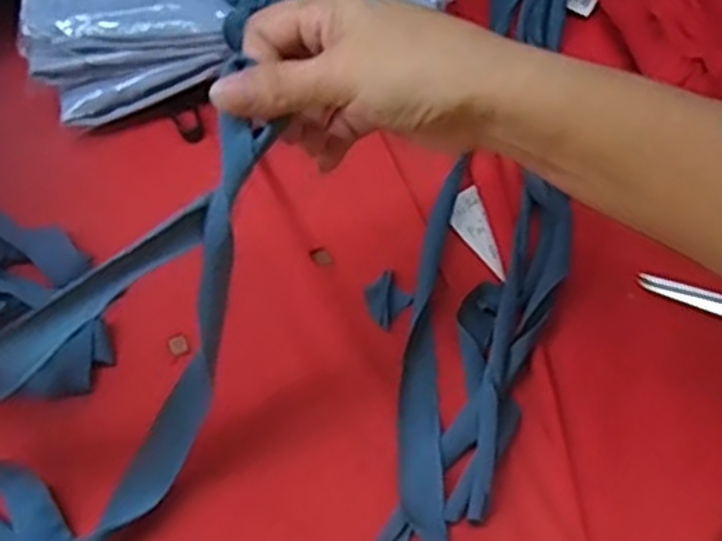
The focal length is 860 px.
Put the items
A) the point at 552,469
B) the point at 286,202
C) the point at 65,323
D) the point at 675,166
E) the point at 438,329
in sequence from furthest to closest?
the point at 286,202, the point at 438,329, the point at 552,469, the point at 65,323, the point at 675,166

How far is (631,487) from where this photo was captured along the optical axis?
17.33 inches

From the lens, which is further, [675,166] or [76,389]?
[76,389]

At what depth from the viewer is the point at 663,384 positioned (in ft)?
1.474

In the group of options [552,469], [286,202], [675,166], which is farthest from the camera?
[286,202]

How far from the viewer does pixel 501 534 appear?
1.445 feet

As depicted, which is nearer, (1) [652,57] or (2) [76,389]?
(2) [76,389]

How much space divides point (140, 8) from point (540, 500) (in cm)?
37.1

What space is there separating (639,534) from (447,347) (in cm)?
14.2

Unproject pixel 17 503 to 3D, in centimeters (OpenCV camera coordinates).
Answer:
(-18.3, 12.5, 46.1)

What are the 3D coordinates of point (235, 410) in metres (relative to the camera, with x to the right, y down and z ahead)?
(-0.071, 0.080, 0.488)

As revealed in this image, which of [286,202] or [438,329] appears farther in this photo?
[286,202]

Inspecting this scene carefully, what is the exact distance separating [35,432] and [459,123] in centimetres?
29.4

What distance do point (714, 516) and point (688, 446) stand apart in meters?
0.037

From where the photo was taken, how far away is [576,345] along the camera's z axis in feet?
1.530

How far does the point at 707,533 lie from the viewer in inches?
16.68

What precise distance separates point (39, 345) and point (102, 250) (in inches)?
7.46

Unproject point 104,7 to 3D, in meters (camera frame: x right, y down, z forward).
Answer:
(-0.154, -0.158, 0.529)

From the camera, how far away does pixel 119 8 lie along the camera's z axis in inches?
20.86

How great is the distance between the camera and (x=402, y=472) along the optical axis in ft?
1.501

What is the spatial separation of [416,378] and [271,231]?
0.429ft

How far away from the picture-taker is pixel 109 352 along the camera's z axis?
500 mm

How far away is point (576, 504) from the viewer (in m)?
0.442
